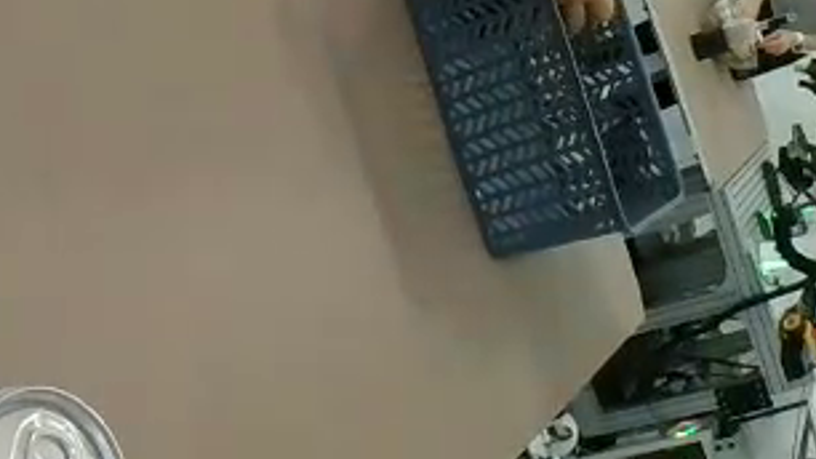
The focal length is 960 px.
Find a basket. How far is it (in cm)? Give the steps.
Position in the image: (550, 118)
Edge pixels: (441, 108), (636, 43)
Size in pixels = √((636 - 441)² + (108 - 43)²) = 206 px
Real size ≈ 17.8 cm
Depth = focal length · real size / size in pixels = 960 · 17.8 / 206 = 83.0 cm
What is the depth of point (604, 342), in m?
1.015
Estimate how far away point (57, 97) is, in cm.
42.0
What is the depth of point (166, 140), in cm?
48.6
